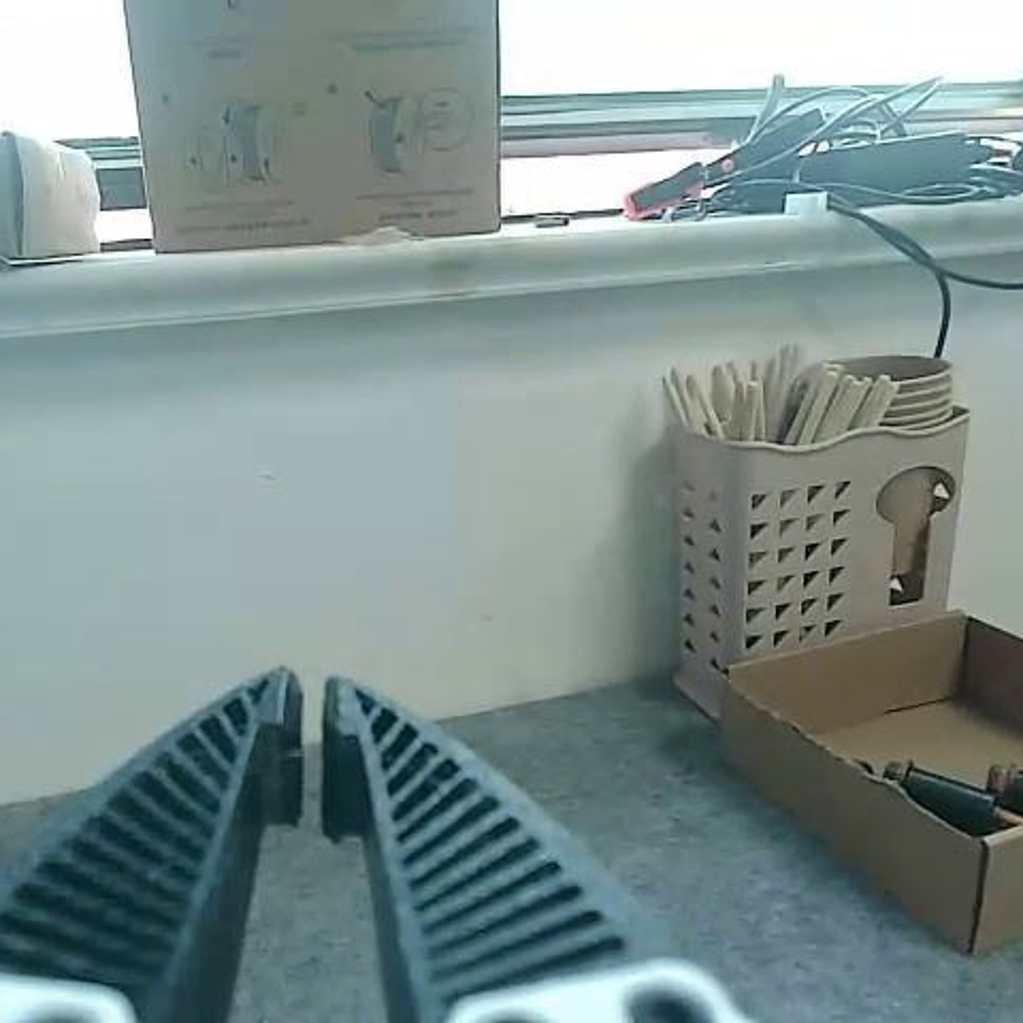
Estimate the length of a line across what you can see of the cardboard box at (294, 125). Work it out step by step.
Real span: about 16.2 cm
Edge pixels: (139, 125), (497, 125)
Span in the image = 497 - 139 = 358 px
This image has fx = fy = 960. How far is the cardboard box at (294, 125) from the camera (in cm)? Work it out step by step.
Distance from the camera = focal length * real span / span in the image = 960 * 16.2 / 358 = 43.4 cm
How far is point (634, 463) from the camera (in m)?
0.562
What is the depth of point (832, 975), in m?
0.358
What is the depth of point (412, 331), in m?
0.503
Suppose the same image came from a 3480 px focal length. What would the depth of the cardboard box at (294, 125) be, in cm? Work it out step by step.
Distance from the camera = focal length * real span / span in the image = 3480 * 16.2 / 358 = 157.5 cm
